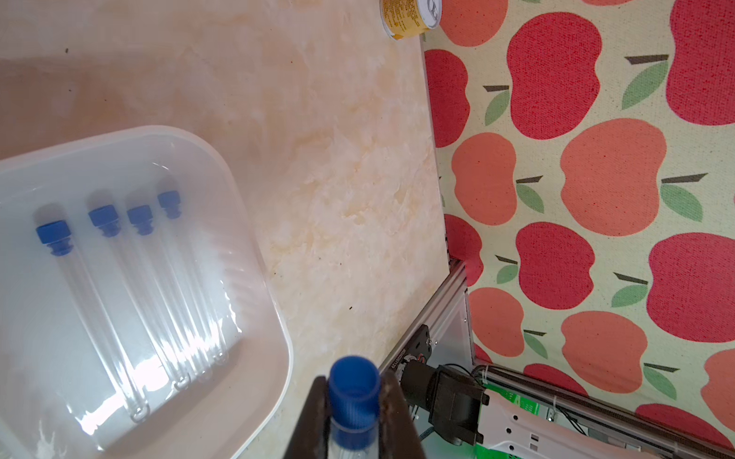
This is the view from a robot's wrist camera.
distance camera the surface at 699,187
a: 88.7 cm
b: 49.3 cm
b
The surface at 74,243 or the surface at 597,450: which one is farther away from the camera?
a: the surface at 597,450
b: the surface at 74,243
a
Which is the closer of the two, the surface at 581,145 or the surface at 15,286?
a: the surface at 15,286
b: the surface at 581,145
a
